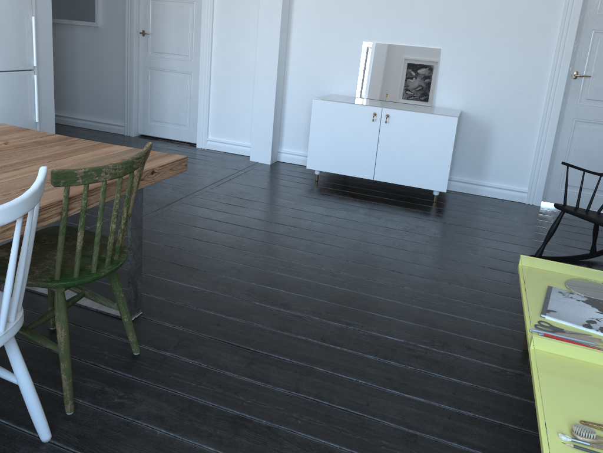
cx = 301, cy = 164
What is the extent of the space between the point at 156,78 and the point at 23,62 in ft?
6.03

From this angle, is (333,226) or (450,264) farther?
(333,226)

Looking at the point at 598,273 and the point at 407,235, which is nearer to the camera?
the point at 407,235

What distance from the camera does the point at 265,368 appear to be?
1.99 meters

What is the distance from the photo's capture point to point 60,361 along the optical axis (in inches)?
65.1

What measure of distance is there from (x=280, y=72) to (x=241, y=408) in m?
3.59

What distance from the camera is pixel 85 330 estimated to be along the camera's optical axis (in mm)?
2128

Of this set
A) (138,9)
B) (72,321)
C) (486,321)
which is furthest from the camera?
(138,9)

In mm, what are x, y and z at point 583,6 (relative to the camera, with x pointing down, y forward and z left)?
(-1259, 4143, -2256)

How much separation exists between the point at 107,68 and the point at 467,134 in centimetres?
387

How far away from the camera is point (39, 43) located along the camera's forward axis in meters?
4.06

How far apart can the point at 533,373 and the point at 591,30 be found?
3548mm

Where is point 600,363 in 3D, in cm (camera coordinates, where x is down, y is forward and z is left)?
(333, 871, -502)

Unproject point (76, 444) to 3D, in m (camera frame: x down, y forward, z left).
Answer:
(0.84, 1.55, 0.67)

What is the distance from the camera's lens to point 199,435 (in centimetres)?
163

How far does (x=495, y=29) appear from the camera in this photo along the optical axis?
14.3 feet

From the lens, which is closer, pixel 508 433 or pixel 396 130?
pixel 508 433

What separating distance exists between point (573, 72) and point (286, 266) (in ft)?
9.85

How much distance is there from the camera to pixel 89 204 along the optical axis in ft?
5.37

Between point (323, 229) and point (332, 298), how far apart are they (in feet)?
3.07

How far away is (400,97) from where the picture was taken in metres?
4.67

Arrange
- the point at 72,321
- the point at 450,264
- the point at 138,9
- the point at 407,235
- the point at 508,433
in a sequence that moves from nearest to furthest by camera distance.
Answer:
the point at 508,433 → the point at 72,321 → the point at 450,264 → the point at 407,235 → the point at 138,9

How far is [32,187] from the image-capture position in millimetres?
1287
